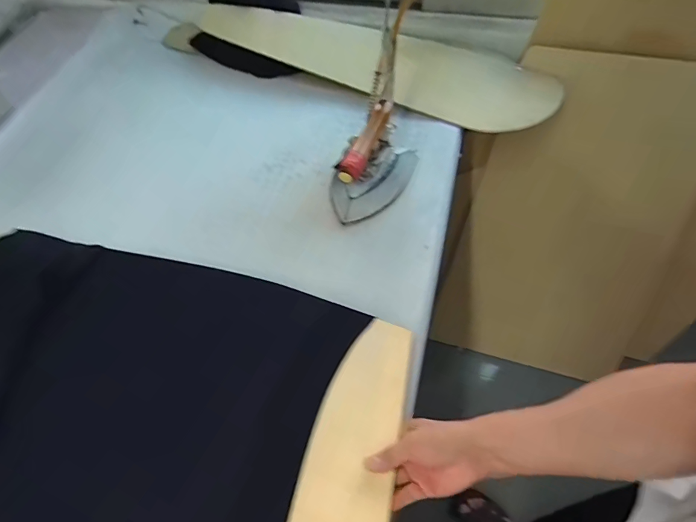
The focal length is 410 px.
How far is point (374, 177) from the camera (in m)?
0.657
